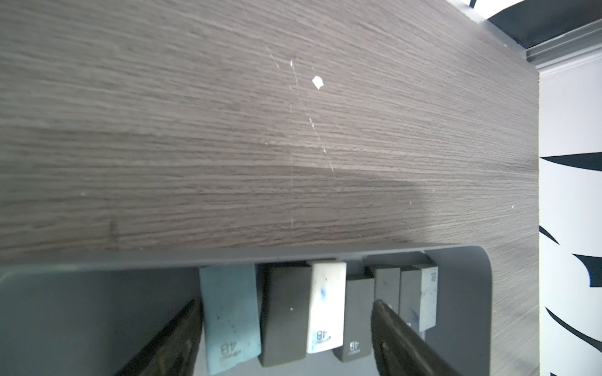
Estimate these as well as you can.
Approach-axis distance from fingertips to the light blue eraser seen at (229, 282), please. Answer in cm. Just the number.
0.7
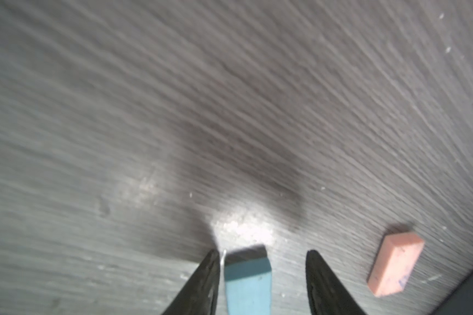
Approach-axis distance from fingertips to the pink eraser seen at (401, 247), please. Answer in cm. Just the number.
1.8
